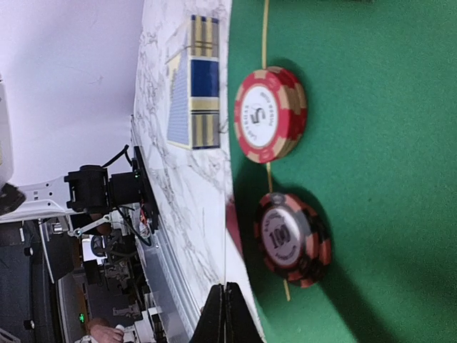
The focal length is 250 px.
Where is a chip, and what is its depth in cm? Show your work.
Location: (264, 111)
Opposite edges: (262, 163), (266, 70)
Size in the image = √((266 - 262)² + (163 - 70)²) = 93 px
Physical size ≈ 3.9 cm
Depth = focal length · physical size / size in the image = 250 · 3.9 / 93 = 10.5 cm
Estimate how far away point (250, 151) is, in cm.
11.0
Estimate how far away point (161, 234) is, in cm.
39.2
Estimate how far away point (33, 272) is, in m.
3.494
